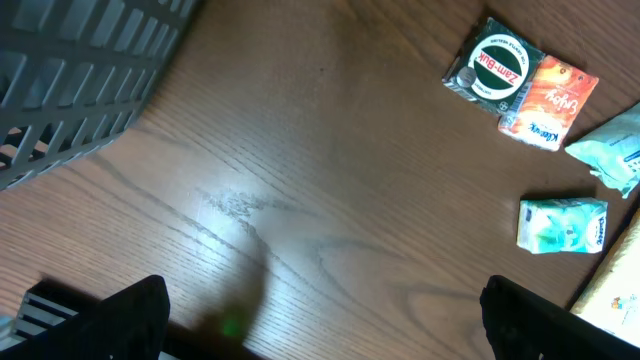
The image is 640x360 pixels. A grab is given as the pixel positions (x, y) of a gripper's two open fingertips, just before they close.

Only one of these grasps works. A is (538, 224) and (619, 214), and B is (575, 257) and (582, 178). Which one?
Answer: B

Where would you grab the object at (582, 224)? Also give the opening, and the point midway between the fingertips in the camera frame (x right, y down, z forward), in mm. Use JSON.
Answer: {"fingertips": [[551, 256], [581, 180]], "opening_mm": 86, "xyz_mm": [258, 41, 340]}

